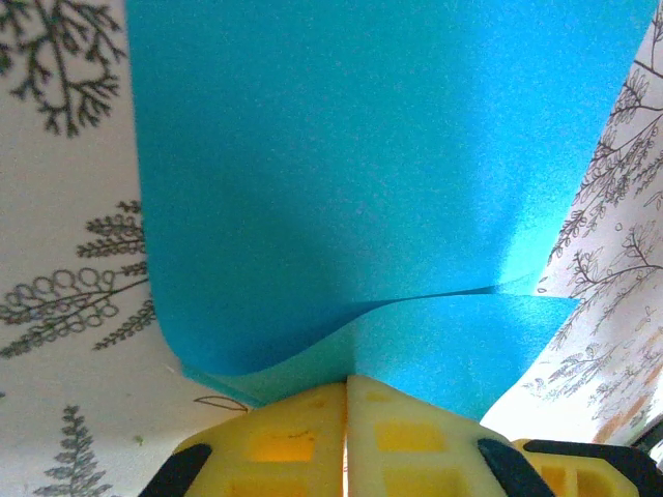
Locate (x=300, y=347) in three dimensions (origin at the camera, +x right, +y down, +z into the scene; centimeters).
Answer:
(-0.7, 1.9, 7.9)

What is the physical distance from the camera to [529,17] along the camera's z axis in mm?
70

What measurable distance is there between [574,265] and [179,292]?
0.120 meters

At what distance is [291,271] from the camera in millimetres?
70

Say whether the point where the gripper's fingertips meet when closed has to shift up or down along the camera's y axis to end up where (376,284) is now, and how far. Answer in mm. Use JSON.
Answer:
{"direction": "up", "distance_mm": 27}

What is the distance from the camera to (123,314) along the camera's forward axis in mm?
57

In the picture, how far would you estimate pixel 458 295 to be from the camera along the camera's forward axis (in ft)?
0.319

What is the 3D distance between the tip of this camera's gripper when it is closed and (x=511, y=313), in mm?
55

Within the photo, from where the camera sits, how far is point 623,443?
13.01 inches

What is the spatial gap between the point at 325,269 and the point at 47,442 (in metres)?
0.050

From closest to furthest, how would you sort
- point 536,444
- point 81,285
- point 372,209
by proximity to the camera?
point 81,285 < point 372,209 < point 536,444

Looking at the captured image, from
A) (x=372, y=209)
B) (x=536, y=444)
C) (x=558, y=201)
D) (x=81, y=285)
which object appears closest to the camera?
(x=81, y=285)

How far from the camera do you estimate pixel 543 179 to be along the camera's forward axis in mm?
96

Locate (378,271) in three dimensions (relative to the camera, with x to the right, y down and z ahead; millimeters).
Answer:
(9, 4, 80)

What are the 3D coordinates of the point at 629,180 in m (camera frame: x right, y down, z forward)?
(0.090, -0.021, 0.121)

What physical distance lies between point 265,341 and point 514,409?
0.127 metres

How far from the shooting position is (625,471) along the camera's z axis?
0.130m

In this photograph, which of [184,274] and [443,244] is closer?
[184,274]

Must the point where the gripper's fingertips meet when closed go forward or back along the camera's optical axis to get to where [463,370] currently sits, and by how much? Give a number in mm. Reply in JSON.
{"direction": "forward", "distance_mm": 21}

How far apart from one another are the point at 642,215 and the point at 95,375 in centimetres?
16.6

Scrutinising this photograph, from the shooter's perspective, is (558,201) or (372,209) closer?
(372,209)

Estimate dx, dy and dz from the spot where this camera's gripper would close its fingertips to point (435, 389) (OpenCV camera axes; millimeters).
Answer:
(26, 5, 17)

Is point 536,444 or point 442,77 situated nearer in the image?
point 442,77

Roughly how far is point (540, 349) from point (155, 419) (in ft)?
0.395

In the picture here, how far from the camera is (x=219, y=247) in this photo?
6.1 centimetres

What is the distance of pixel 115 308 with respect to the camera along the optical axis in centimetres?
5.6

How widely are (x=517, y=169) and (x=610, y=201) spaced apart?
5.5 cm
